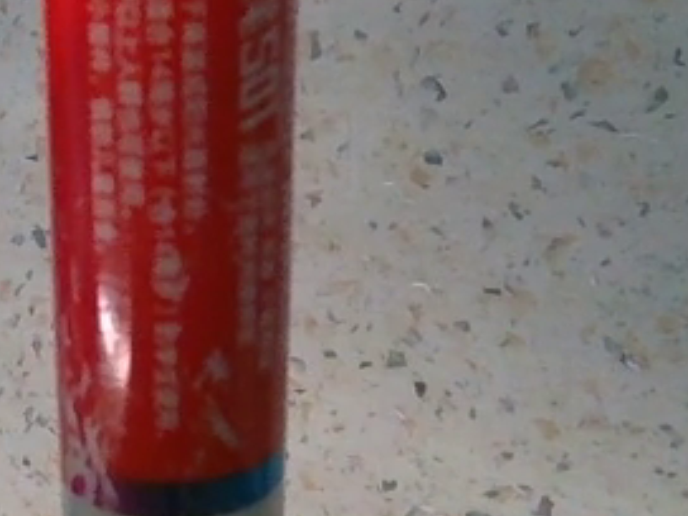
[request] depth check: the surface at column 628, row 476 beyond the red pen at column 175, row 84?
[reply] yes
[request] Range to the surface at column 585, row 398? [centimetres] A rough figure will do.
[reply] About 15cm.
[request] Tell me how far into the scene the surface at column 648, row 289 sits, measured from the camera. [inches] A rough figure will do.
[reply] It's about 6in away.
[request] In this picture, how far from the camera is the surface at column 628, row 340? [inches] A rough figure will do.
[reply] Its depth is about 6in.
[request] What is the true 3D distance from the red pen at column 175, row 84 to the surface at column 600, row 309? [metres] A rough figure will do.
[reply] About 0.10m apart.
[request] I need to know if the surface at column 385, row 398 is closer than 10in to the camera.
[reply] yes
